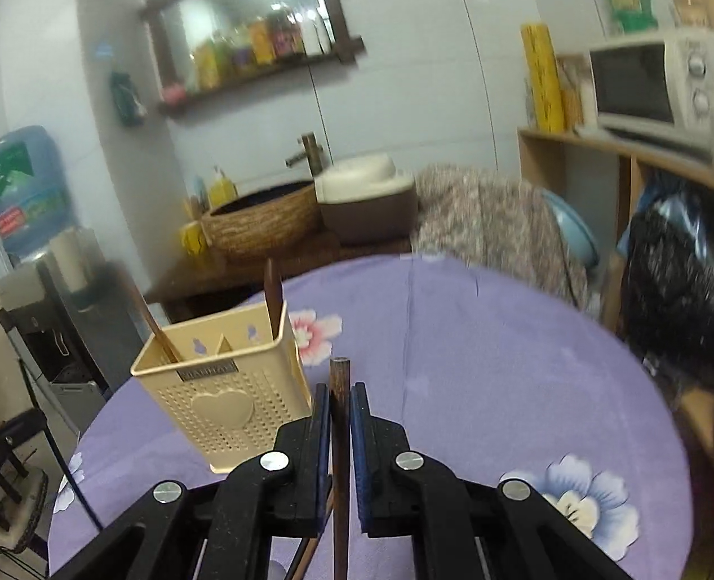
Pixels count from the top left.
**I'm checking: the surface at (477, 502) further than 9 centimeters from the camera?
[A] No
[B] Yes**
[A]

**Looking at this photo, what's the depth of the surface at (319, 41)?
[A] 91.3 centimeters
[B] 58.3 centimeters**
[A]

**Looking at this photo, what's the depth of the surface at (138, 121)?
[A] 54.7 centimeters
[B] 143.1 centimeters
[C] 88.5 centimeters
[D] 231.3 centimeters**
[C]

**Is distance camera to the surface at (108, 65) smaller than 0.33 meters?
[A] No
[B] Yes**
[A]

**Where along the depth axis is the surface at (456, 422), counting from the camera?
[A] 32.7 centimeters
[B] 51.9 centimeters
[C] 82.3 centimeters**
[A]

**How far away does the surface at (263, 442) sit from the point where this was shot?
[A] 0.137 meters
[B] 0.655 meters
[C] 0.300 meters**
[C]

